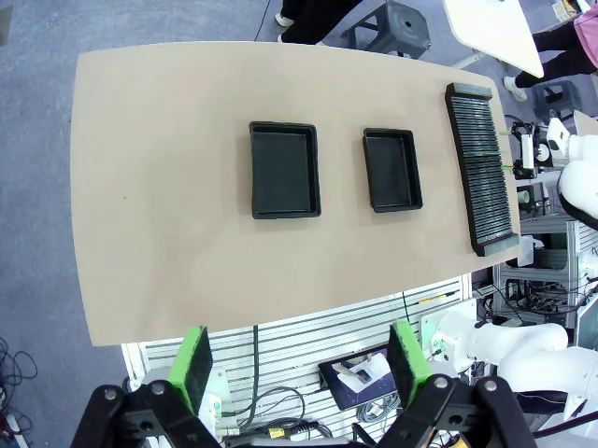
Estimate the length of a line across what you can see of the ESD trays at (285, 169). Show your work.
Physical size ≈ 13.0 cm
Opposite edges: (252, 170), (317, 169)
Apparent size = √((317 − 252)² + (170 − 169)²) = 65 px
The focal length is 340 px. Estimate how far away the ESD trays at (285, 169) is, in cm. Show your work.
Distance from the camera = focal length × physical size ÷ apparent size = 340 × 13.0 ÷ 65 = 68.0 cm
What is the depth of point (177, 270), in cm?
60.1
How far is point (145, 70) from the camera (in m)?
0.578
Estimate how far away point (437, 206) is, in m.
0.806
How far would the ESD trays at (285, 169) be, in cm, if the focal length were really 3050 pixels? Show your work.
Distance from the camera = focal length × physical size ÷ apparent size = 3050 × 13.0 ÷ 65 = 610.0 cm
